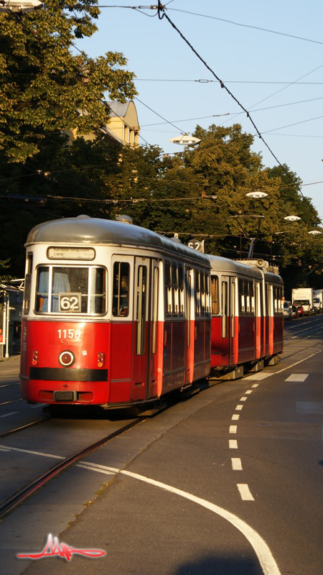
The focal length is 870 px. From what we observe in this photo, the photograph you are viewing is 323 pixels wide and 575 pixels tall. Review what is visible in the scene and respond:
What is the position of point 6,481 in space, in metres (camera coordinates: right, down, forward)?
(-1.59, 1.98, 8.95)

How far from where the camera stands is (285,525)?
7223mm

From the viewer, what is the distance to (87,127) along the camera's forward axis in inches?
1095

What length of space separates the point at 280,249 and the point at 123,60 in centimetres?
4376

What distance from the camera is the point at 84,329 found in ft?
42.8

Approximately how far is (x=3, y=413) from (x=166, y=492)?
7.22 metres

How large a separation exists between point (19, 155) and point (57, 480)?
20.0 metres

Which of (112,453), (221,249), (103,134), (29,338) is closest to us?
(112,453)

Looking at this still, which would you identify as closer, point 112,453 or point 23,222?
point 112,453

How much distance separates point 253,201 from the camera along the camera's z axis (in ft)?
204

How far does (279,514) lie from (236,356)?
15.7m

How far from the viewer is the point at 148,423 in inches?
561

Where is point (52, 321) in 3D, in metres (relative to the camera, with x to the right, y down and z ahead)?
(-1.64, 0.51, 13.12)

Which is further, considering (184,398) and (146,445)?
(184,398)

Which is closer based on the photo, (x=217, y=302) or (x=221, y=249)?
(x=217, y=302)

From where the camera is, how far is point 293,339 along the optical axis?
5269cm

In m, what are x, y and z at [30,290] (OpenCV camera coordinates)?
(-2.03, 0.04, 13.57)

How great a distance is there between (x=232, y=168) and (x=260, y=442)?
53.6 metres

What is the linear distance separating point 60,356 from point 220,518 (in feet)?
19.5

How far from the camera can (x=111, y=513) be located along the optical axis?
753 cm

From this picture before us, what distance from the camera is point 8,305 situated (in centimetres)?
3216

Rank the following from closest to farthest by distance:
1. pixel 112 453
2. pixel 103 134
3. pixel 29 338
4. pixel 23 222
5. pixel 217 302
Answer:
pixel 112 453 < pixel 29 338 < pixel 217 302 < pixel 23 222 < pixel 103 134

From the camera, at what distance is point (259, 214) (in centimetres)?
6203
